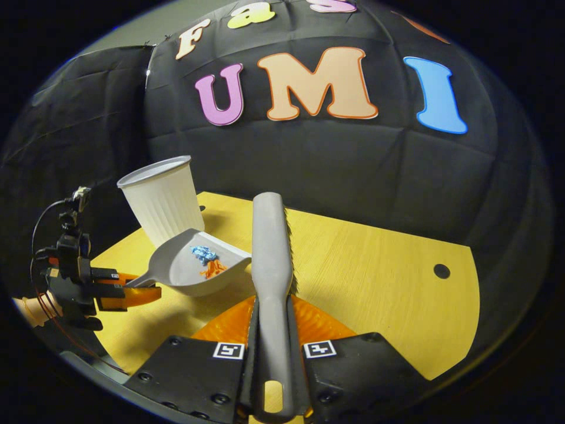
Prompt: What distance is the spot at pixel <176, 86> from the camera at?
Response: 71.3 centimetres.

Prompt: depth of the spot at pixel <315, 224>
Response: 60.6 centimetres.

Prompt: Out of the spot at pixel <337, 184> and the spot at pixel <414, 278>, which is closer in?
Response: The spot at pixel <414, 278>.

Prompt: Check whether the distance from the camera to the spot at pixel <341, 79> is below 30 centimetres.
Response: No.

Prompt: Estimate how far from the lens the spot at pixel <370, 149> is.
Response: 58.4 centimetres.

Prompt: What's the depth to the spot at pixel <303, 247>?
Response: 50.2 centimetres.

